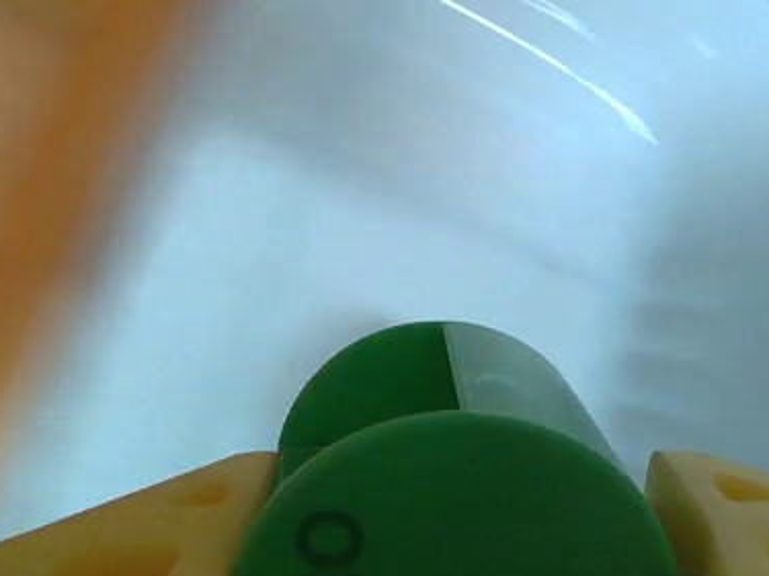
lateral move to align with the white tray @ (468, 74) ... 0.5 cm right
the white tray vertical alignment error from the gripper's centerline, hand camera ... 0.5 cm up
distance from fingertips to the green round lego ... 3.8 cm
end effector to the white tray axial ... 14.4 cm
